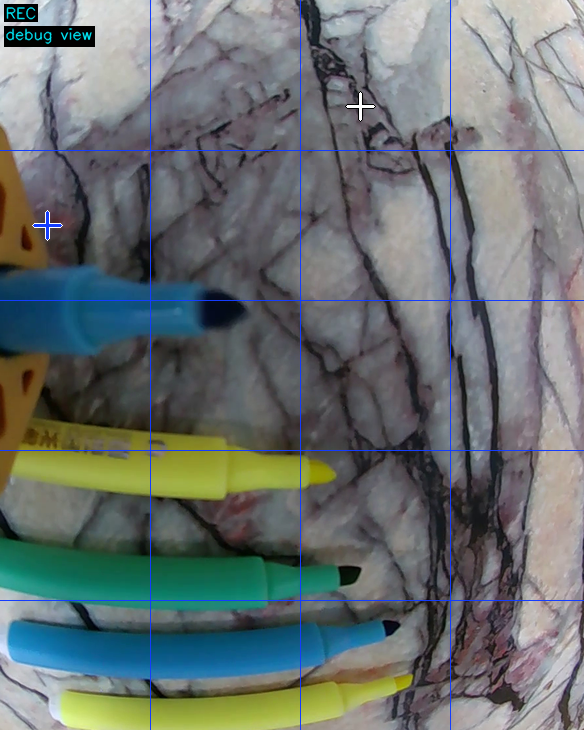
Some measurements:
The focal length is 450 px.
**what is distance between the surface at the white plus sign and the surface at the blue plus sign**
3.6 inches

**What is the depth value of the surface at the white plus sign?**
4.3 inches

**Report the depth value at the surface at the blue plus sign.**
3.7 inches

